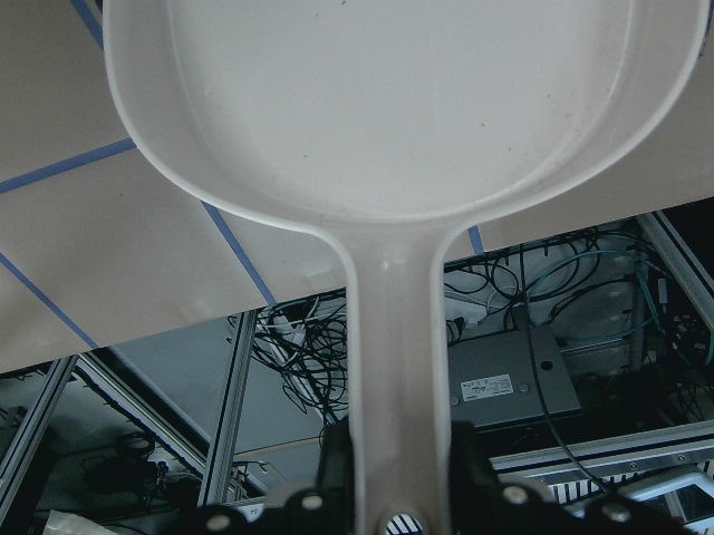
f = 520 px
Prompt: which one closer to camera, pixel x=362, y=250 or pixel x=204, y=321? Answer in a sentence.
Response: Of pixel x=362, y=250 and pixel x=204, y=321, the camera is closer to pixel x=362, y=250.

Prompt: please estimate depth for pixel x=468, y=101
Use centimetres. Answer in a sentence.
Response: Seen from the camera, pixel x=468, y=101 lies at a depth of 22.3 centimetres.

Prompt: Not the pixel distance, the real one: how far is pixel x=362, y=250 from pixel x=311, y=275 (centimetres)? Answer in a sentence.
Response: A string stretched from pixel x=362, y=250 to pixel x=311, y=275 would measure 43.0 centimetres.

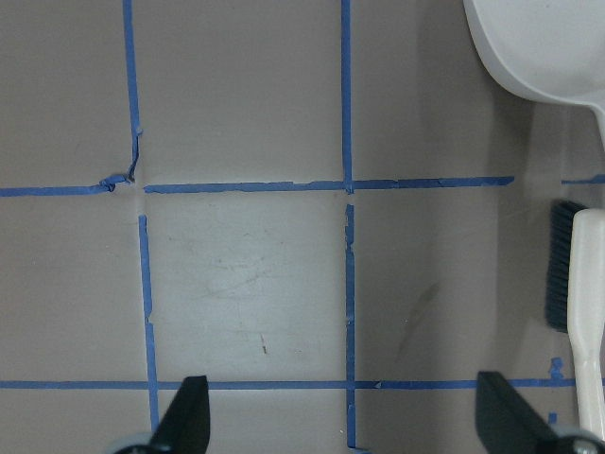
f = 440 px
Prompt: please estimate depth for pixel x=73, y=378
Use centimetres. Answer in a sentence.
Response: Seen from the camera, pixel x=73, y=378 lies at a depth of 53.7 centimetres.

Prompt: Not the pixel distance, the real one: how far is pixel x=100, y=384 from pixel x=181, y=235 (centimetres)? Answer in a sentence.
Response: A string stretched from pixel x=100, y=384 to pixel x=181, y=235 would measure 21.3 centimetres.

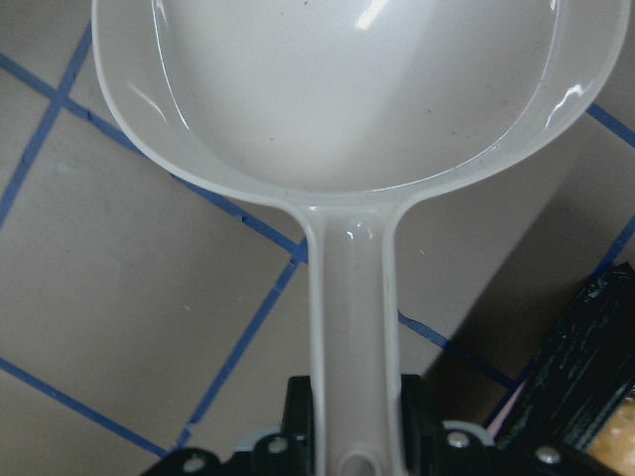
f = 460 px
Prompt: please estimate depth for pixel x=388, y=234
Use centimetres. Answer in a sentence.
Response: Seen from the camera, pixel x=388, y=234 lies at a depth of 15.6 centimetres.

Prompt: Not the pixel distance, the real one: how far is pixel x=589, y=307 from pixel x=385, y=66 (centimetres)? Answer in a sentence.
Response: A string stretched from pixel x=589, y=307 to pixel x=385, y=66 would measure 30.5 centimetres.

